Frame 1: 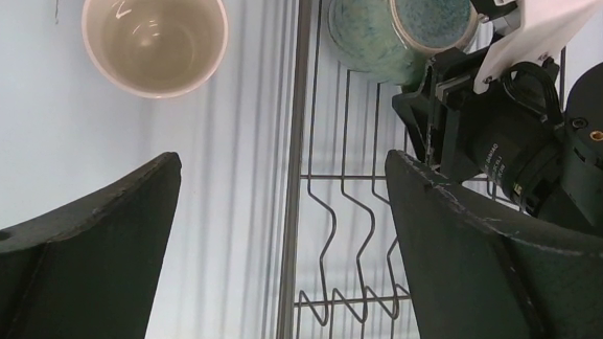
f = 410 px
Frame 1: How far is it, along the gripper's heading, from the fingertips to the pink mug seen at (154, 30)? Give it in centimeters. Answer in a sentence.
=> The approach depth from the fingertips to the pink mug seen at (154, 30) is about 17.4 cm.
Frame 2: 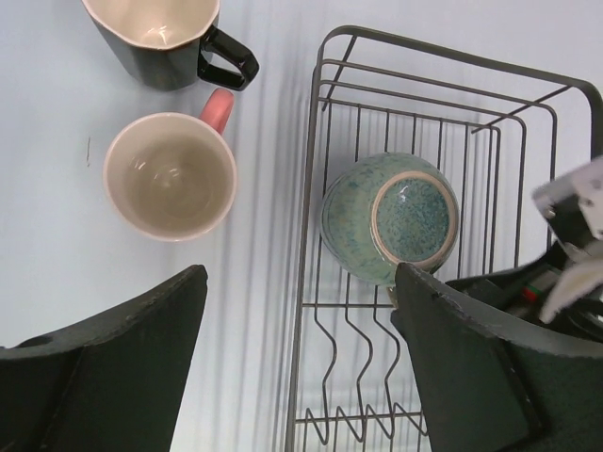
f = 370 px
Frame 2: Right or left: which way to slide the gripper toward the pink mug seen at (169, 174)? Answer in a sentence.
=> The lateral correction needed for the pink mug seen at (169, 174) is to the left.
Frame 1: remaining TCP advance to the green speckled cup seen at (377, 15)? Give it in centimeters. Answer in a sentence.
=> The approach depth from the fingertips to the green speckled cup seen at (377, 15) is about 13.8 cm.
